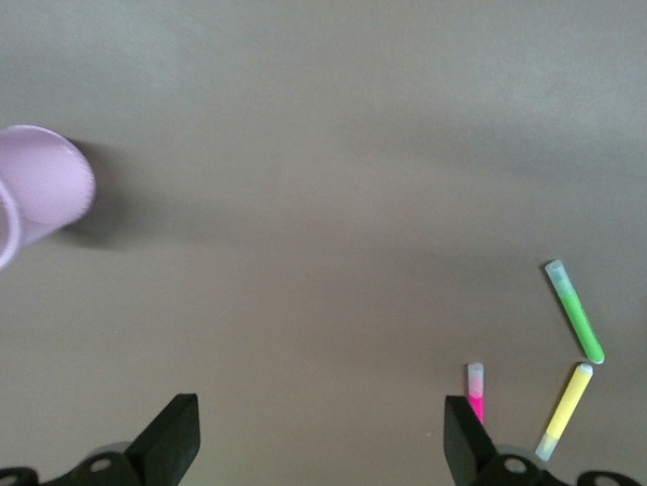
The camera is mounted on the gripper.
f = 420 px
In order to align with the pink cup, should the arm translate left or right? left
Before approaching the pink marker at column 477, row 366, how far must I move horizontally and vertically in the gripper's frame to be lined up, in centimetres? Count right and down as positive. (14, 7)
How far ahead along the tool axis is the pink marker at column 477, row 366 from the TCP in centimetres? 26
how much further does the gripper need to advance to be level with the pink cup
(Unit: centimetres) 14
